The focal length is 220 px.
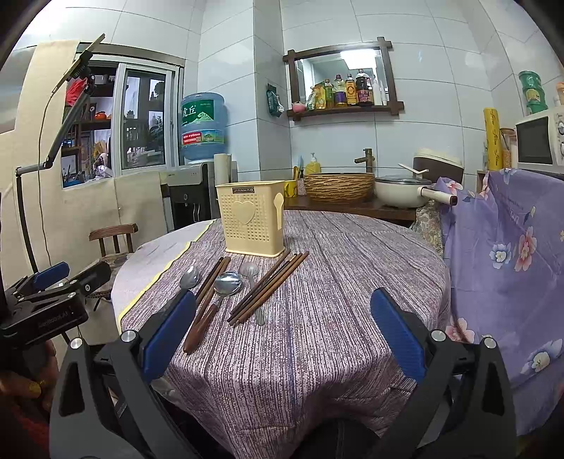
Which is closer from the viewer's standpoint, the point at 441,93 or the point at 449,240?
the point at 449,240

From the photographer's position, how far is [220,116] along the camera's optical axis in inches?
42.03

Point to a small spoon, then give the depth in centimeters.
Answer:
[252,286], 33.3 centimeters

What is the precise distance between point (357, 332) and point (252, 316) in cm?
13.3

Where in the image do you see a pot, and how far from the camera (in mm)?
(401,191), 786 mm

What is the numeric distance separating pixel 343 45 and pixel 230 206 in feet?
4.54

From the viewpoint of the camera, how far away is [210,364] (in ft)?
0.59

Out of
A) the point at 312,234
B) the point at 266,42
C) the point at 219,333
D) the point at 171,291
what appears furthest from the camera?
the point at 266,42

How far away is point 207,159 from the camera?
43.16 inches

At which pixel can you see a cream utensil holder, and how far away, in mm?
[252, 218], 442 mm

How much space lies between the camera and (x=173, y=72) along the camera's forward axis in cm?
102.4

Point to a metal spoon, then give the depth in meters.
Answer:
[189, 277], 0.349 meters

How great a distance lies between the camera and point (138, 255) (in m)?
0.48

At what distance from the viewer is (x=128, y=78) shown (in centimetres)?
79.4

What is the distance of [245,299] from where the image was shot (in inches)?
11.70

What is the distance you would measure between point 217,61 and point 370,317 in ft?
5.16

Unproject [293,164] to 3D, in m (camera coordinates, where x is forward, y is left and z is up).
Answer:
(1.474, -0.074, 0.441)

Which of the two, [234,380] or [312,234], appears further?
[312,234]

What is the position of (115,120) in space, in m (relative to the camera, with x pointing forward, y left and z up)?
(0.787, 0.885, 0.566)

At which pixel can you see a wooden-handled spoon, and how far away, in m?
(228, 284), 0.316 m

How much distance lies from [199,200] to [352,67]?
49.90 inches

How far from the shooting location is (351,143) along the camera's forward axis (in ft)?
4.11

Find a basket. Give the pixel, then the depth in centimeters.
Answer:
(338, 187), 95.5 centimeters
